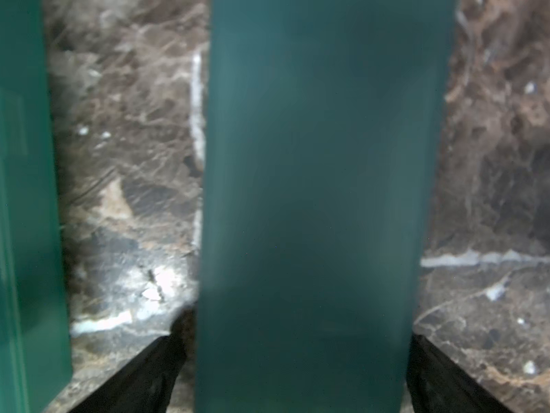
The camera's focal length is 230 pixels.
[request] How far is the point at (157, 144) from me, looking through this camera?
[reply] The point at (157, 144) sits about 9.1 cm away.
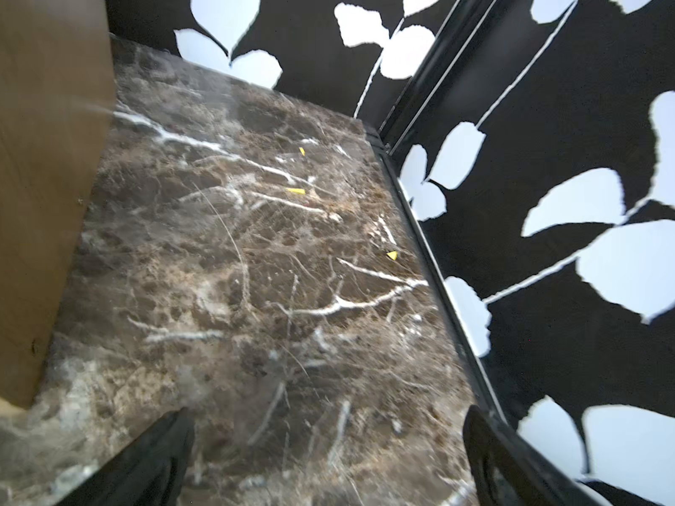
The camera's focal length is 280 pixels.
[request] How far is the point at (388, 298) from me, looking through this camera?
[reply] The point at (388, 298) sits about 29.5 cm away.
